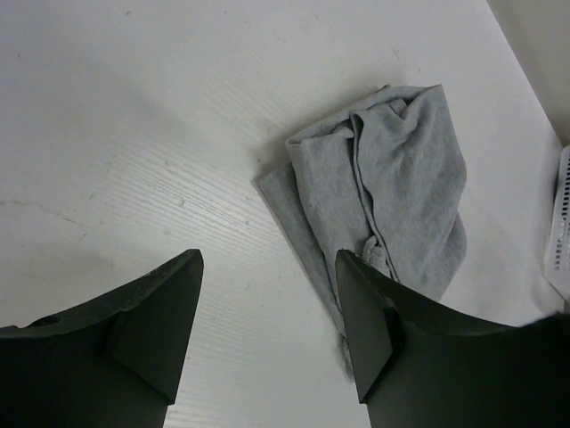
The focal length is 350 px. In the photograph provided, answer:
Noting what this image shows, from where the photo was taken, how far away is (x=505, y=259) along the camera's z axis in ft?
1.705

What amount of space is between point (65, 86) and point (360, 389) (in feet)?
0.639

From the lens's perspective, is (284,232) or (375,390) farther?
(284,232)

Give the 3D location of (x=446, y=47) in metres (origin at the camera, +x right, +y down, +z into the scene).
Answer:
(0.202, -0.205, 0.412)

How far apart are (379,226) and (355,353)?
0.692 ft

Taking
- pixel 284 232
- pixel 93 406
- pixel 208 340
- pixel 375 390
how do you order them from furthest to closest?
1. pixel 284 232
2. pixel 208 340
3. pixel 375 390
4. pixel 93 406

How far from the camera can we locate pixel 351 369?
0.307 metres

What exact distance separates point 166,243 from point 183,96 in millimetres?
92

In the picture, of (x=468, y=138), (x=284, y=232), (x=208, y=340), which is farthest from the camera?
(x=468, y=138)

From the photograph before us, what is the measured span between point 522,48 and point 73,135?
2.177 ft

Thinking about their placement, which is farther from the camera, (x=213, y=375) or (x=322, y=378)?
(x=322, y=378)

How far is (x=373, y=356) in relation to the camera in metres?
0.090

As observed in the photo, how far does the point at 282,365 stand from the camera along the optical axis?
264 mm

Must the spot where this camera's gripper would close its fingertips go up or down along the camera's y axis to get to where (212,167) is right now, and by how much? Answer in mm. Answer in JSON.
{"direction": "up", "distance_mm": 51}

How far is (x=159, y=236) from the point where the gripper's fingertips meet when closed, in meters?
0.088

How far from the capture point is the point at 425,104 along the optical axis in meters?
0.313

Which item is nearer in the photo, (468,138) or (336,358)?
(336,358)

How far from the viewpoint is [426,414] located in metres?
0.065

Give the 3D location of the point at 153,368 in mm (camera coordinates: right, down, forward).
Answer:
(-34, 41, 94)

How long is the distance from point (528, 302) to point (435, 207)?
1.278 feet

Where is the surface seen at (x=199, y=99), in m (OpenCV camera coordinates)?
(-0.051, -0.077, 0.222)

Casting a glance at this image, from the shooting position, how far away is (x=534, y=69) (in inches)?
22.95

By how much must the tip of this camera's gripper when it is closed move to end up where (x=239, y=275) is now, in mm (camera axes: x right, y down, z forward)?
(-22, 22, 91)

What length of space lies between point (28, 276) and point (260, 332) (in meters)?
0.148

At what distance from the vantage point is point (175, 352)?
0.113 m

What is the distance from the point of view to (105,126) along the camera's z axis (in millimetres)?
189

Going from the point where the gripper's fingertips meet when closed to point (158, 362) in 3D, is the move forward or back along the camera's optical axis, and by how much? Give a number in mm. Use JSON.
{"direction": "back", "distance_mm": 52}
